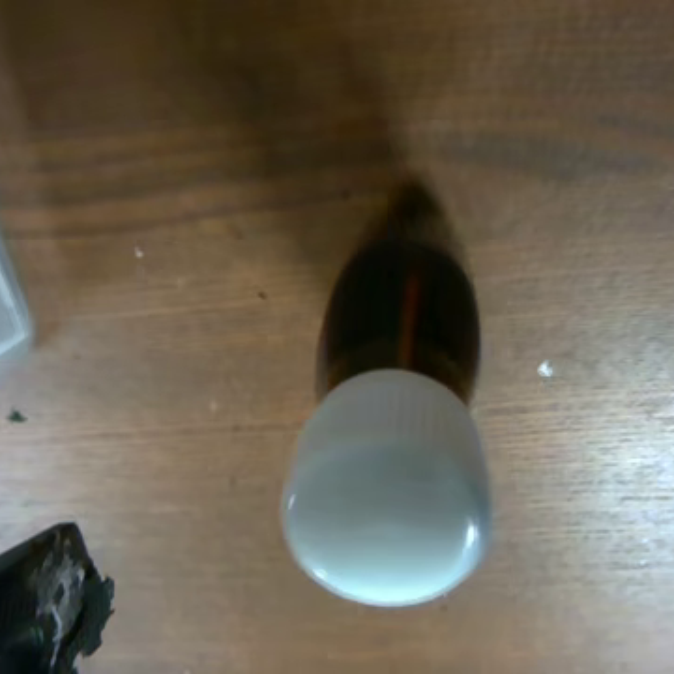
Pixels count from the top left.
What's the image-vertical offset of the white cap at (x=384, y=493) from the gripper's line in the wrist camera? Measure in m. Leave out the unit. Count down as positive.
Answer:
-0.018
